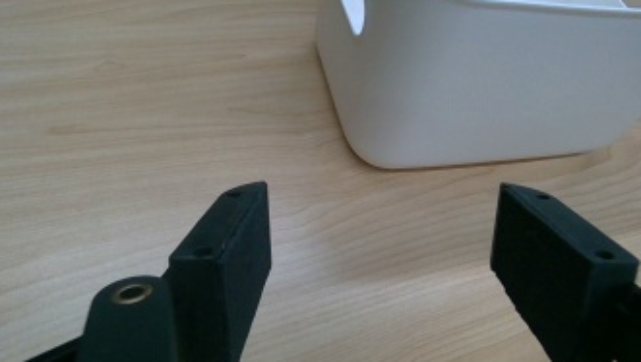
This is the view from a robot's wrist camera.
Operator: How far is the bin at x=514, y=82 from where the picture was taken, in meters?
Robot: Roughly 0.237 meters.
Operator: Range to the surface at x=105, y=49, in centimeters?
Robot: Approximately 33.4 centimeters.
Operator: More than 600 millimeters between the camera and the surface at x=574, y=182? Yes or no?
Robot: no
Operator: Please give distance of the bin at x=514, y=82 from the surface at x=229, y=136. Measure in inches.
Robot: 7.5 inches
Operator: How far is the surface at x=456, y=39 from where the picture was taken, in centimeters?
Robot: Depth: 20.2 centimeters.
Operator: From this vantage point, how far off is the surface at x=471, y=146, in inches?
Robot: About 11.6 inches from the camera.
